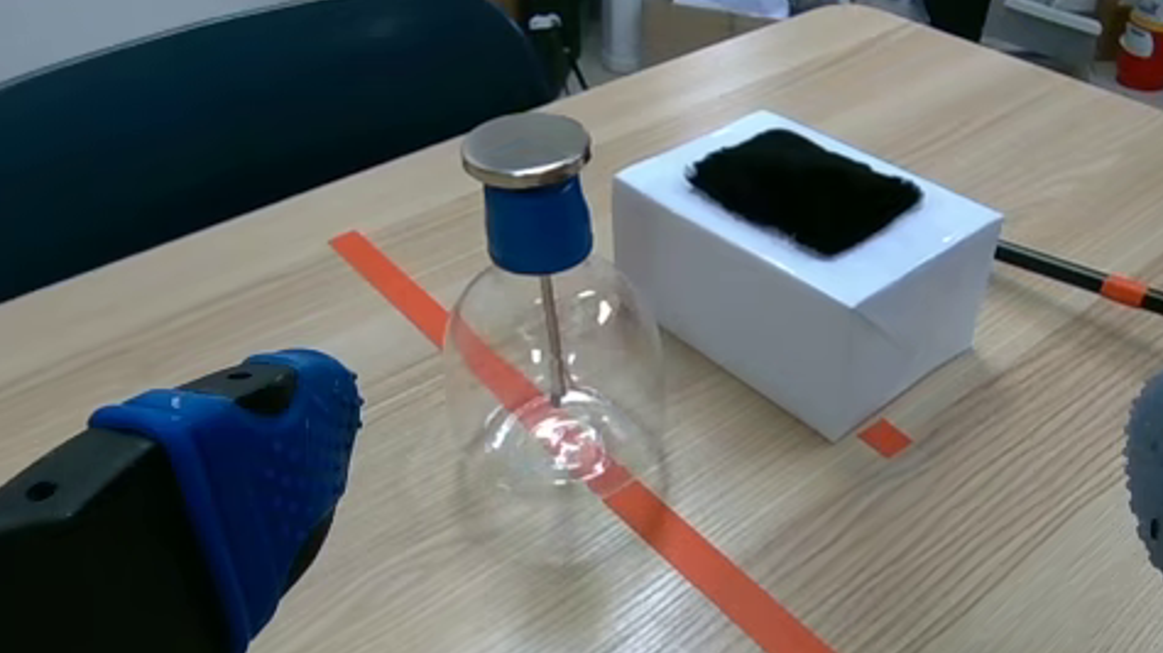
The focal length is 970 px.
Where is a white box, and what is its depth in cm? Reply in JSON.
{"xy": [828, 338], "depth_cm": 41.8}
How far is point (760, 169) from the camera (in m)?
0.468
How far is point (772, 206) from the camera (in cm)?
45.1
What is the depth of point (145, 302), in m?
0.536
